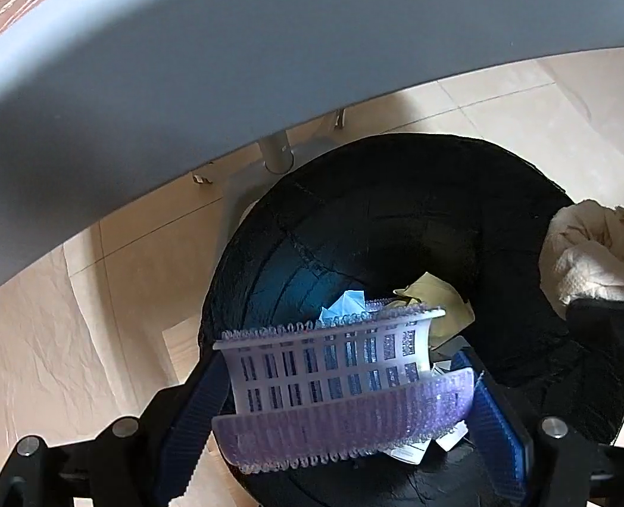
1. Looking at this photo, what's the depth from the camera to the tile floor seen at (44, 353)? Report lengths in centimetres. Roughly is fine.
36
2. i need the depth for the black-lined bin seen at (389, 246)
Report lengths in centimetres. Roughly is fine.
29
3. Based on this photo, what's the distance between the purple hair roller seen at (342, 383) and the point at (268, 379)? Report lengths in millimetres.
24
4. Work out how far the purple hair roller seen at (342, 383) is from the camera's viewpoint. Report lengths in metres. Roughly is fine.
0.11
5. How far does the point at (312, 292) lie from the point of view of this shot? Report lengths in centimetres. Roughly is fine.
28
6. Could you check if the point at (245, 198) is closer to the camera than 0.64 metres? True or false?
False
